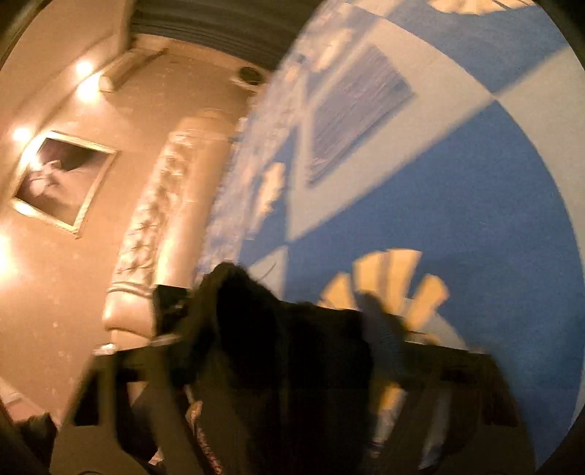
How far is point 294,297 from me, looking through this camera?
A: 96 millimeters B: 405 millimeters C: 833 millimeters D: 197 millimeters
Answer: D: 197 millimeters
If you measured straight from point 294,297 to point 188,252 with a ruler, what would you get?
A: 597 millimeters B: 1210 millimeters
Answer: B: 1210 millimeters
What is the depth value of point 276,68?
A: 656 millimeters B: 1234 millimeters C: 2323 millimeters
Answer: C: 2323 millimeters
